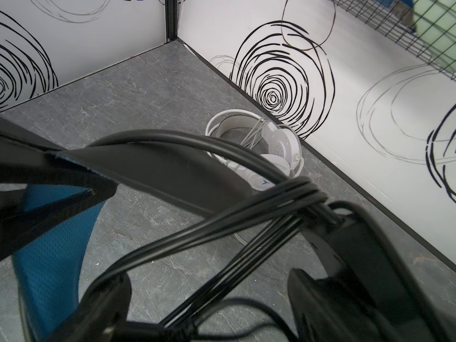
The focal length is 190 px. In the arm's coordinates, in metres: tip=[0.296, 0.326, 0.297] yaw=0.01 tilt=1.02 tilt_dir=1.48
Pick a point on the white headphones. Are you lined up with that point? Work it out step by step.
White headphones: pixel (282, 139)
Where the gripper would land if lowered straight down: (182, 289)
Gap right in the image ≈ 0.200 m
Gap up in the image ≈ 0.265 m
Image right, in the arm's axes = (cos(yaw), sin(yaw)) = (cos(0.01), sin(0.01)) = (1.000, 0.010)
Image up, in the arm's axes = (-sin(yaw), cos(yaw)) = (-0.010, 1.000)
Move = gap right × image right + gap up × image up = 0.200 × (1.000, 0.010) + 0.265 × (-0.010, 1.000) = (0.197, 0.267) m
New position = tip + move = (0.296, 0.326) + (0.197, 0.267) = (0.493, 0.593) m
Distance to move = √(0.197² + 0.267²) = 0.332 m
Lined up (within 0.02 m)? 0.332 ≥ 0.02, so no
